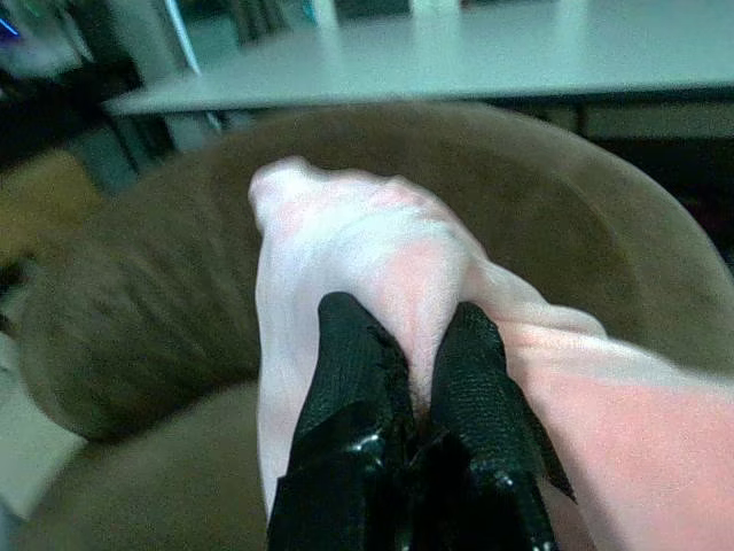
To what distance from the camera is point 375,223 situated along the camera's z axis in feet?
0.35

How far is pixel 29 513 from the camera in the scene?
24.26 inches

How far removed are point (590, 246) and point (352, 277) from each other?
0.36m

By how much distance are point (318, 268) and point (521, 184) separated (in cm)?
38.8

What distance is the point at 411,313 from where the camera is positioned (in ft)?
0.25

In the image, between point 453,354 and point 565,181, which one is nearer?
point 453,354

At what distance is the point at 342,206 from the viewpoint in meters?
0.15

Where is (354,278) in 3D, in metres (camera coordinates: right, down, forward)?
(-0.003, 0.001, 0.090)

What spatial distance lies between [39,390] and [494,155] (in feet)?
2.10

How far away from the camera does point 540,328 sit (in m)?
0.11

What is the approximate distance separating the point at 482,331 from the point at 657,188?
43.4cm

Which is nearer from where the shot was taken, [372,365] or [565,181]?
[372,365]

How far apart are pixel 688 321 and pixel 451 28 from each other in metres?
0.81

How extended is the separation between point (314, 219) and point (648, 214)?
0.36m

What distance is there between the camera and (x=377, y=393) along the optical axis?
62 mm

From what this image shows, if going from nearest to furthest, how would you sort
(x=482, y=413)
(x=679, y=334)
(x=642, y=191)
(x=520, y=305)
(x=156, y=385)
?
(x=482, y=413) < (x=520, y=305) < (x=679, y=334) < (x=642, y=191) < (x=156, y=385)

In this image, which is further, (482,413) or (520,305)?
(520,305)

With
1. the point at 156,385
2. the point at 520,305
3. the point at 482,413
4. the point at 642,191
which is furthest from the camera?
the point at 156,385

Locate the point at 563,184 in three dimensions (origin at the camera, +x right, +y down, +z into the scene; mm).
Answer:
(183, -84, 438)

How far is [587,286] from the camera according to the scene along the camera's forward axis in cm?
38.9

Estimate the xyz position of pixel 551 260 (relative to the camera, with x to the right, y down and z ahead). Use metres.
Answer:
(0.165, -0.012, 0.422)

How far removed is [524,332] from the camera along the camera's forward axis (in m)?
0.11

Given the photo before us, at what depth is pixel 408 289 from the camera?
0.08 meters
